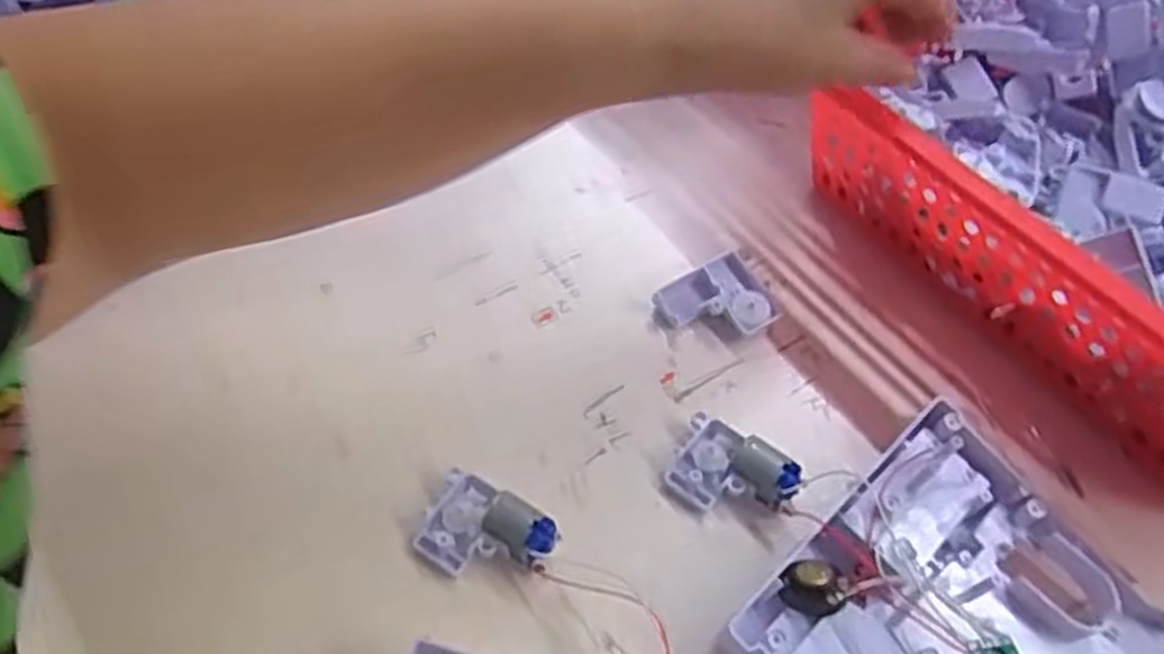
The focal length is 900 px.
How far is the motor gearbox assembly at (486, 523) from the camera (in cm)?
34.1
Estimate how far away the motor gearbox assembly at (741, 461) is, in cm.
36.4
